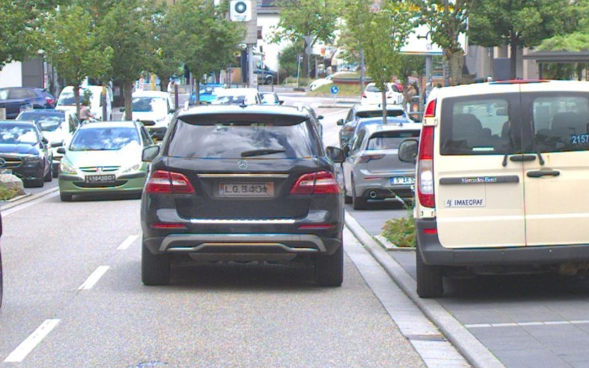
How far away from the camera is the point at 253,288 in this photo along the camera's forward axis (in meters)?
20.0

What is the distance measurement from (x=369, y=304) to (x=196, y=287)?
229 cm

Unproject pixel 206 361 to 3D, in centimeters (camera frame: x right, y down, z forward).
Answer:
(-58, 116, 1400)

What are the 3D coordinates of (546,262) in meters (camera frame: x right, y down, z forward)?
(2.11, 0.65, 17.90)

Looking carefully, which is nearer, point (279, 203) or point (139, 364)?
point (139, 364)

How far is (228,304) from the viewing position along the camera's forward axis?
18247mm

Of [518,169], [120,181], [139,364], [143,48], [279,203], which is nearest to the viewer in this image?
[139,364]

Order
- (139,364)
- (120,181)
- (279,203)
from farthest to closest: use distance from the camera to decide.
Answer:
(120,181)
(279,203)
(139,364)

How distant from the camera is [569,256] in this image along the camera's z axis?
702 inches

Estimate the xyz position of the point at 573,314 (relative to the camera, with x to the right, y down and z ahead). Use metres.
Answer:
(2.22, 1.03, 17.03)

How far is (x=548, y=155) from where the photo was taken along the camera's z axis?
58.4ft

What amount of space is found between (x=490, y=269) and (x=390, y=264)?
16.7 ft

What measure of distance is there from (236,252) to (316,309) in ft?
4.84

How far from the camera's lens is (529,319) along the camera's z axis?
16836 mm

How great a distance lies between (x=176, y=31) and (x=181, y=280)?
53.5 meters

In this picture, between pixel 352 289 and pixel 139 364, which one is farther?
pixel 352 289

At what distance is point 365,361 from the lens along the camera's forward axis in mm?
14161

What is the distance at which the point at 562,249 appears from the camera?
1786 cm

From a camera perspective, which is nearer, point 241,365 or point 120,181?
point 241,365

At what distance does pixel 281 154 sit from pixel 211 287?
161 centimetres

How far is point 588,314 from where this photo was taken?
17.0 metres

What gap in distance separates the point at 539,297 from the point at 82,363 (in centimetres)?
554

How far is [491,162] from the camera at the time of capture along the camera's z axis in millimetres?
17904
